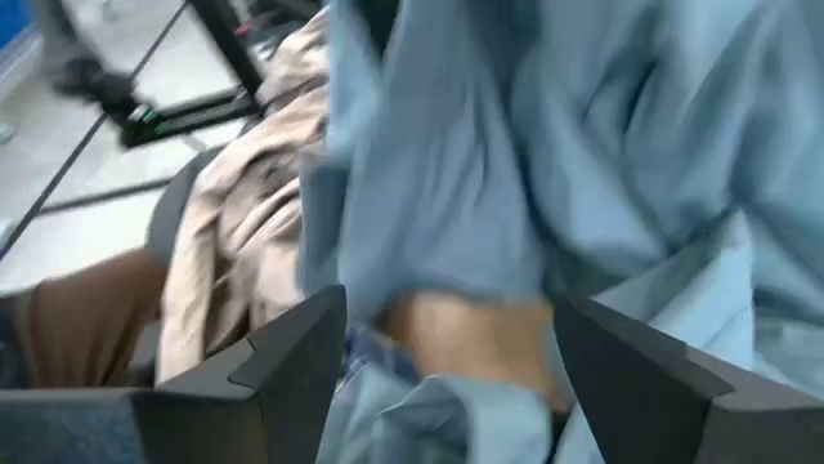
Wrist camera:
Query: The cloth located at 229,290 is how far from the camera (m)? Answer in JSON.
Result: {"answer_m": 0.389}
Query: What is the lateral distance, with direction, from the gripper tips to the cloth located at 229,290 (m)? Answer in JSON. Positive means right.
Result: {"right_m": -0.184}
